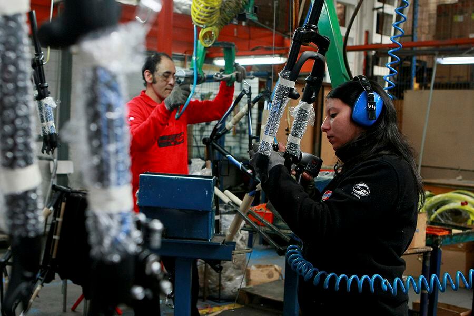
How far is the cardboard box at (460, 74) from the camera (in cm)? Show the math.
Edges: (450, 73), (472, 73)
Actual span ≈ 31.2 cm
Apparent span = 472 - 450 = 22 px
Focal length ≈ 530 px
Depth = focal length × actual span / apparent span = 530 × 31.2 / 22 = 751.6 cm
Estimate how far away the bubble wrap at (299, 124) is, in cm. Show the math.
Edges: (303, 101), (298, 156)
Actual span ≈ 18.7 cm
Apparent span = √((303 - 298)² + (156 - 101)²) = 55 px
Depth = focal length × actual span / apparent span = 530 × 18.7 / 55 = 180.2 cm
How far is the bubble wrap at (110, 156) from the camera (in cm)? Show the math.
Edges: (111, 28), (102, 259)
Actual span ≈ 28.0 cm
Apparent span = √((111 - 102)² + (259 - 28)²) = 231 px
Depth = focal length × actual span / apparent span = 530 × 28.0 / 231 = 64.2 cm
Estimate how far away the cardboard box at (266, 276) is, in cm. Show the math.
Edges: (246, 276), (282, 272)
Actual span ≈ 31.0 cm
Apparent span = √((282 - 246)² + (276 - 272)²) = 36 px
Depth = focal length × actual span / apparent span = 530 × 31.0 / 36 = 456.4 cm
